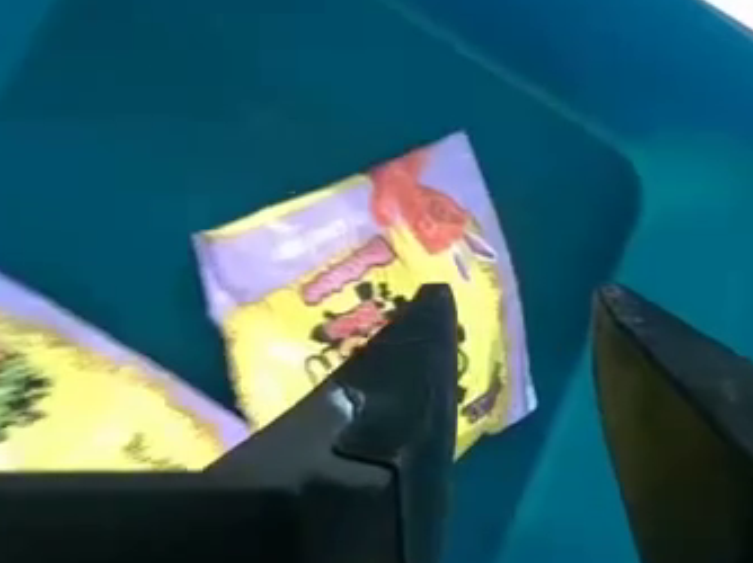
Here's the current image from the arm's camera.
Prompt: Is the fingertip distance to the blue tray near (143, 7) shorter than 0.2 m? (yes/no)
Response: yes

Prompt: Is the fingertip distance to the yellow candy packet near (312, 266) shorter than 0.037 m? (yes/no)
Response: no

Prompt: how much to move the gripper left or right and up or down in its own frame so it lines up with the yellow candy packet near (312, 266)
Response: left: 0.050 m, down: 0.022 m

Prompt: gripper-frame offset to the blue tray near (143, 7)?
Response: left: 0.093 m, up: 0.036 m, forward: 0.091 m

